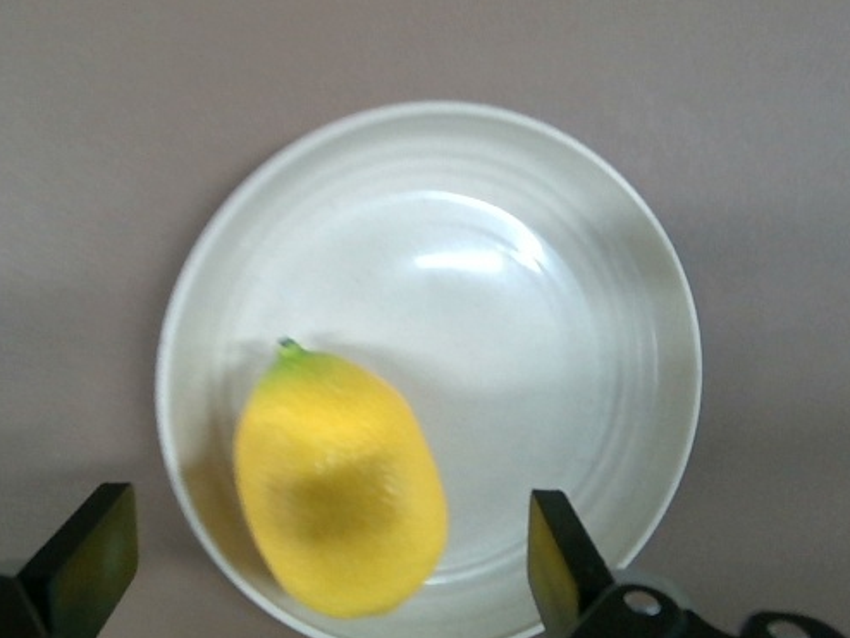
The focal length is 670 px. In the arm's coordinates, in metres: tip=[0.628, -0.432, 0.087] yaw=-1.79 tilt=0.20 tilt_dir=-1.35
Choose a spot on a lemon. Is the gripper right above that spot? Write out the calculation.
Lemon: pixel (338, 475)
Spot straight below the gripper: (320, 479)
Offset right in the picture ≈ 0.006 m
Offset up in the picture ≈ 0.001 m
Picture right, in the arm's axes = (cos(yaw), sin(yaw)) = (cos(-1.79), sin(-1.79)) = (-0.217, -0.976)
Picture up, in the arm's axes = (-sin(yaw), cos(yaw)) = (0.976, -0.217)
Move = offset right × picture right + offset up × picture up = 0.006 × (-0.217, -0.976) + 0.001 × (0.976, -0.217) = (0.000, -0.006) m
Target = tip + move = (0.628, -0.432) + (0.000, -0.006) = (0.628, -0.438) m
Distance to move = √(0.000² + (-0.006)²) = 0.006 m
Lined up (within 0.02 m)? 0.006 < 0.02, so yes
